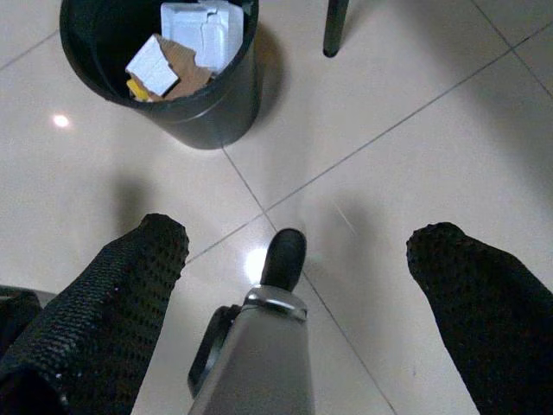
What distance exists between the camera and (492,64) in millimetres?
651

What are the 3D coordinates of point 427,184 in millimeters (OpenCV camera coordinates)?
(276, -40, 642)

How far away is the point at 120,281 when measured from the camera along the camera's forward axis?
0.065m

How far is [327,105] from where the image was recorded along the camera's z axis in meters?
0.662

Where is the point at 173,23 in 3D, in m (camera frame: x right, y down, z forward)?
(-0.170, -0.299, 0.567)

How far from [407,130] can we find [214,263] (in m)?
0.437

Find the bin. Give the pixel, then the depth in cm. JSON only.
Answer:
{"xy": [207, 113], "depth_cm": 49.9}

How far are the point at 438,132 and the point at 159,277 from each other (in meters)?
0.673

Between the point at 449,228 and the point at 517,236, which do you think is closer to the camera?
the point at 449,228

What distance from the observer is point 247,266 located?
0.652 metres

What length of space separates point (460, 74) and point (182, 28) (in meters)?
0.507

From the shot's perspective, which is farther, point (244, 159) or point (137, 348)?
point (244, 159)

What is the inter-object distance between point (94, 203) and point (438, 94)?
0.684 metres

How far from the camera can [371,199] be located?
2.118ft

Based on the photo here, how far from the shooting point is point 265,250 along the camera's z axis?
2.127 ft

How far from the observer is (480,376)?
0.232 feet

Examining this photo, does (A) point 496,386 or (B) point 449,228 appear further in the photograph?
(B) point 449,228

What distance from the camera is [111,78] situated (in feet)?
1.677
